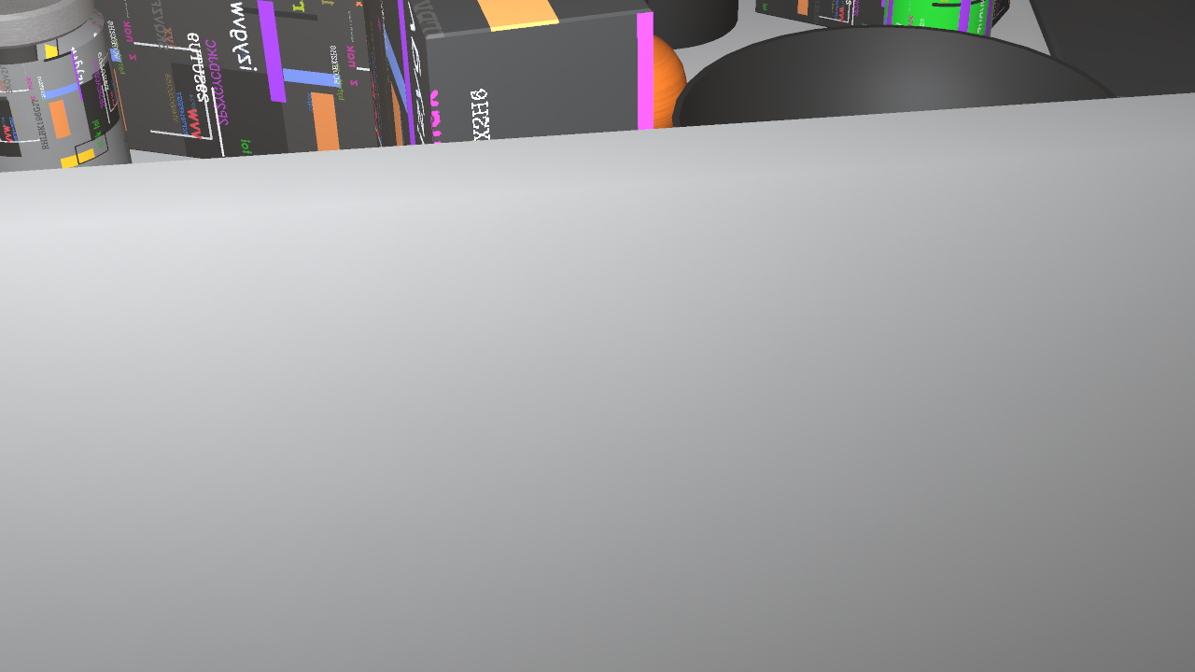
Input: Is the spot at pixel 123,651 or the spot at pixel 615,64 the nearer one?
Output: The spot at pixel 123,651
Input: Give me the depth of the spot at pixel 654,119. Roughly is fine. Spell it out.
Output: Eighty centimetres
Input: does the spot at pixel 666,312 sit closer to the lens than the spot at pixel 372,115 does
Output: Yes
